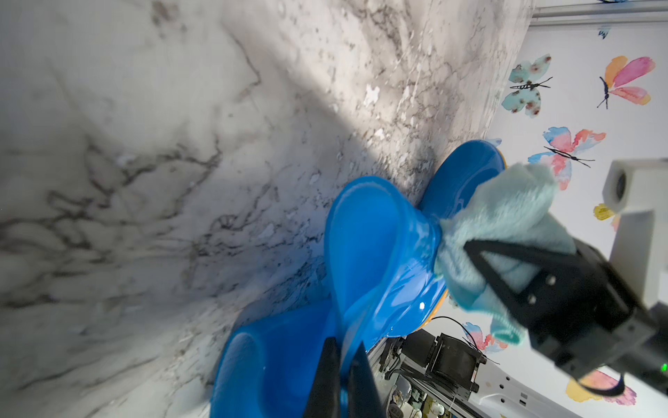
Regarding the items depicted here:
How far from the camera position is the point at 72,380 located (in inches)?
2.54

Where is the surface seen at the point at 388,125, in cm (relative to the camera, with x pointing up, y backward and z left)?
(5.7, -16.4, -3.6)

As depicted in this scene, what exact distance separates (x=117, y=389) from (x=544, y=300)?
251mm

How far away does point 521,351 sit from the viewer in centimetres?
65.0

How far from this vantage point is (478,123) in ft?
1.53

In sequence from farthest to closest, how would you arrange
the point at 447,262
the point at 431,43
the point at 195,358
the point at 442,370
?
1. the point at 442,370
2. the point at 447,262
3. the point at 431,43
4. the point at 195,358

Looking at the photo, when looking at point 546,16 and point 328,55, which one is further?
point 546,16

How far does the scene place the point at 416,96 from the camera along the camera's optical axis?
185mm

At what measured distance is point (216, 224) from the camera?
0.08 m

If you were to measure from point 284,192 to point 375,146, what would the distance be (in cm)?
8.1

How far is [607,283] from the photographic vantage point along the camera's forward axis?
161mm

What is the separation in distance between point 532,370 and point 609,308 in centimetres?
68.8

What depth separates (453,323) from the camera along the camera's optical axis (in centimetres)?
74.6

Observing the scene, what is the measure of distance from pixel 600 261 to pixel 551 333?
0.06 m

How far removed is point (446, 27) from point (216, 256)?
0.746ft

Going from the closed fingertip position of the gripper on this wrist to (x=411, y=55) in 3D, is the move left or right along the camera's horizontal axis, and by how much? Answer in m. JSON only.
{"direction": "right", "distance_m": 0.049}

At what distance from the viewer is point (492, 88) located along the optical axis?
470mm

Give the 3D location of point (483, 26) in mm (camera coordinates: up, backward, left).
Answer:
(200, -268, -168)

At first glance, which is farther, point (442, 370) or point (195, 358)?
point (442, 370)

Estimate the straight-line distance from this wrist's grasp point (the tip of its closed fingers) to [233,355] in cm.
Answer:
4.7

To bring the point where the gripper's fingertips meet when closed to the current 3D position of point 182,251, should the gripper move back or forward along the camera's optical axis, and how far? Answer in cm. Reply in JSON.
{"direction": "back", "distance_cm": 1.8}

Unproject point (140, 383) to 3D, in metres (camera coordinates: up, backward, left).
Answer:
(-0.055, -0.080, 0.068)

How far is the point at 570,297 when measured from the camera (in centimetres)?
17.0

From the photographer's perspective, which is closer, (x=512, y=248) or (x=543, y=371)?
(x=512, y=248)

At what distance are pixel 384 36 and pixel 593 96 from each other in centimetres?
78.9

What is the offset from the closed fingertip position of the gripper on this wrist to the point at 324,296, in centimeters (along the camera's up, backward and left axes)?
(-0.6, -7.5, 0.9)

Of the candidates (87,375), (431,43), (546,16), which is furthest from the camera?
(546,16)
